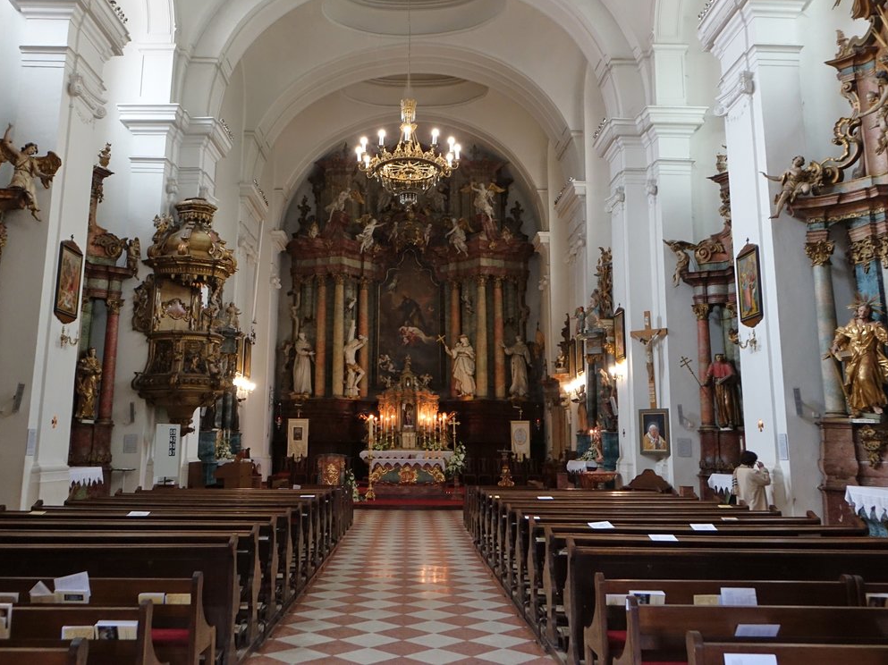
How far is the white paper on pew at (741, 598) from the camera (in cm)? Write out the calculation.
Endpoints: (719, 597), (757, 597)
Physical size ≈ 15.3 cm
Size in pixels = 757 - 719 = 38 px
Focal length ≈ 850 px
Distance = focal length × physical size / size in pixels = 850 × 15.3 / 38 = 342.2 cm
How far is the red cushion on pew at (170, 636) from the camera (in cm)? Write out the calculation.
Endpoints: (151, 636), (188, 636)
Physical size ≈ 15.4 cm
Size in pixels = 188 - 151 = 37 px
Distance = focal length × physical size / size in pixels = 850 × 15.4 / 37 = 353.8 cm
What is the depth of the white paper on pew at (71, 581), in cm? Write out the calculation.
Endpoints: (53, 581), (89, 581)
Physical size ≈ 14.8 cm
Size in pixels = 89 - 53 = 36 px
Distance = focal length × physical size / size in pixels = 850 × 14.8 / 36 = 349.4 cm
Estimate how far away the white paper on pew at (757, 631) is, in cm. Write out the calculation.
Endpoints: (735, 631), (779, 631)
Physical size ≈ 15.9 cm
Size in pixels = 779 - 735 = 44 px
Distance = focal length × physical size / size in pixels = 850 × 15.9 / 44 = 307.2 cm
